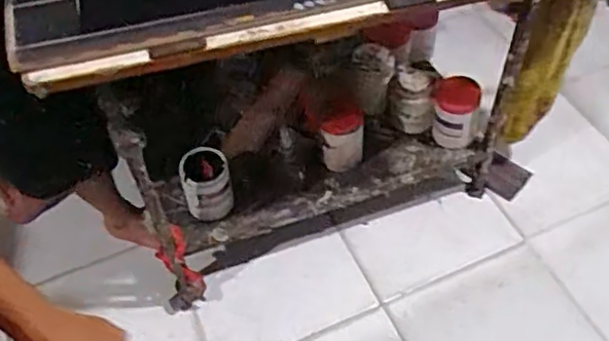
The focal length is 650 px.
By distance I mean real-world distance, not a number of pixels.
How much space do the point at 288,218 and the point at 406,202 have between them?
37.8 cm

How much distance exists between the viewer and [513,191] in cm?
170.9

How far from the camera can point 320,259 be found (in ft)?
5.20

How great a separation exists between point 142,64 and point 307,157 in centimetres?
62.7

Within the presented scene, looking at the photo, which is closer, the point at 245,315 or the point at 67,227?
the point at 245,315

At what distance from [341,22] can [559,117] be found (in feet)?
3.48

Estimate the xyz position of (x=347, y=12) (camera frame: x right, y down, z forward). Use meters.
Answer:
(0.067, -0.248, 1.016)

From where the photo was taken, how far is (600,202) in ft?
5.46

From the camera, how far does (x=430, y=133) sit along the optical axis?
1576 millimetres

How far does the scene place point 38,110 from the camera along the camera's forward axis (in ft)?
4.17

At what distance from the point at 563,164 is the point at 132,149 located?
1182mm

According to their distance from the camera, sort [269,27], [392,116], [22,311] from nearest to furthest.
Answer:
1. [22,311]
2. [269,27]
3. [392,116]

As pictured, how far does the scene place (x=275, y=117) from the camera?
5.074 feet

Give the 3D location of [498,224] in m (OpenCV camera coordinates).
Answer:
(0.489, 0.136, 1.631)

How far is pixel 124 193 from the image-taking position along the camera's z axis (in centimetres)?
151.9

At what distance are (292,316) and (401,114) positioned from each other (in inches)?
21.72

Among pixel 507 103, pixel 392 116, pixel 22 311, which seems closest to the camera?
pixel 22 311

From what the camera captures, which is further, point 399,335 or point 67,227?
point 67,227

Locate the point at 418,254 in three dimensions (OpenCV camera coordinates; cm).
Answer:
(27.7, 20.4, 157.4)

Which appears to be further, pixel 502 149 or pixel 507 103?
pixel 502 149

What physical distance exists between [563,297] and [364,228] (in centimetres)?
49.4

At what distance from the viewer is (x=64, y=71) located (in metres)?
0.95

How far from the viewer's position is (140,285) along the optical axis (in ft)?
5.12
